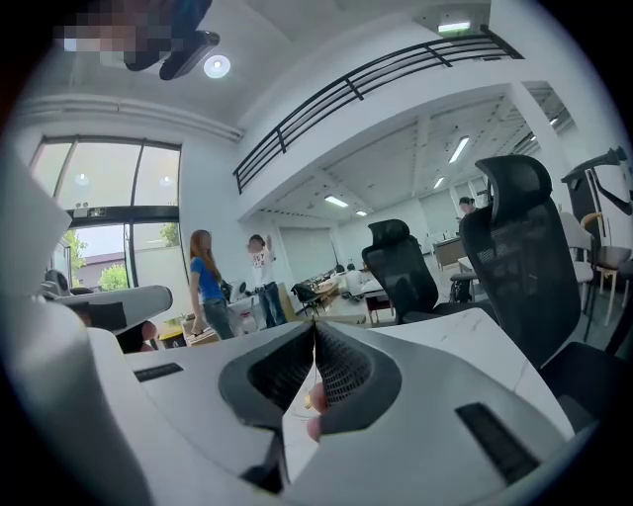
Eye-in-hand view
depth from camera for pixel (386, 187)
Round it.
approximately 4.0m
depth from camera for pixel (446, 216)
Round it.
approximately 4.5m
depth from camera for pixel (317, 206)
Round it.
approximately 4.3m
depth from camera for pixel (246, 144)
Round it.
approximately 3.0m
